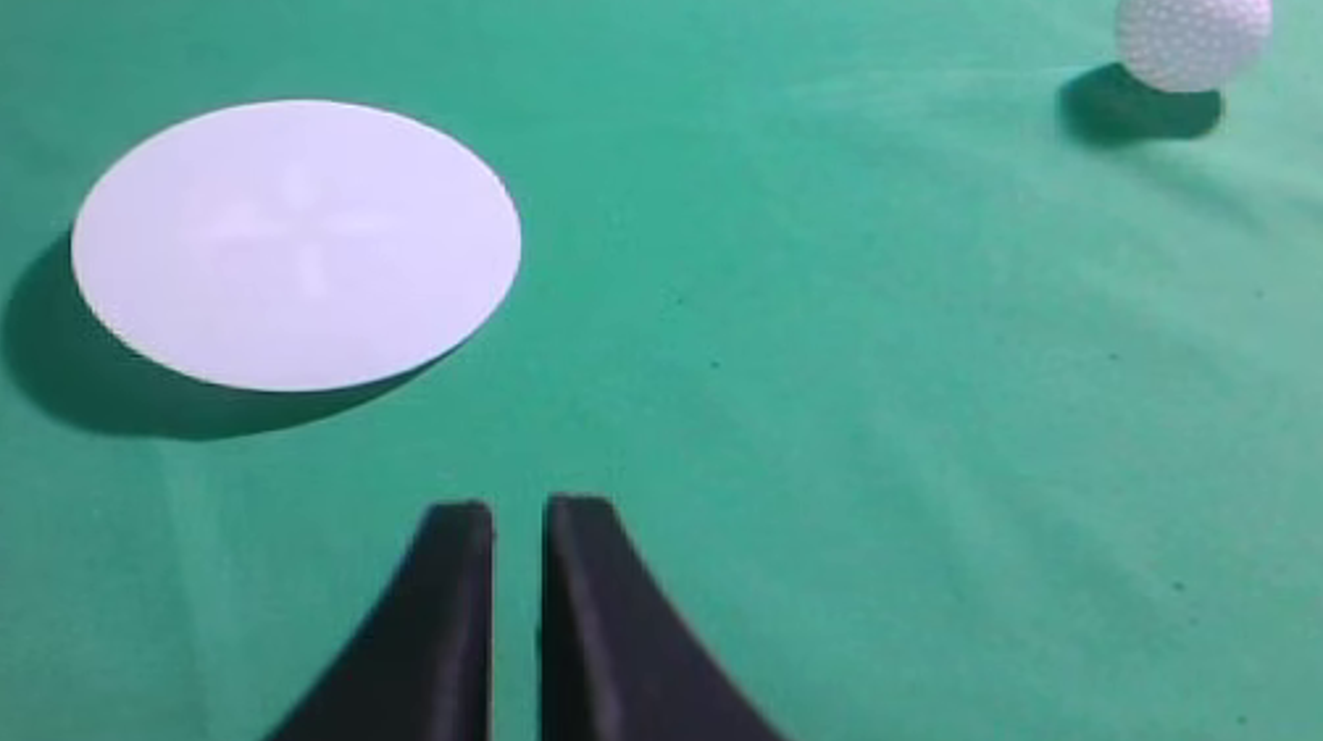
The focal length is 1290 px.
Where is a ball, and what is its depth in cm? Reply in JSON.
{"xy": [1190, 19], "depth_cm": 35.2}
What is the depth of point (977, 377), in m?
0.30
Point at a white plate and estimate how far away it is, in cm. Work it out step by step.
Pixel: (295, 245)
Edges: (72, 245), (522, 245)
Apparent size = 522 - 72 = 450 px
True size ~ 11.8 cm
Depth = focal length * true size / apparent size = 1290 * 11.8 / 450 = 33.8 cm
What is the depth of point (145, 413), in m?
0.31
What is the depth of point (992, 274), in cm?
32.5
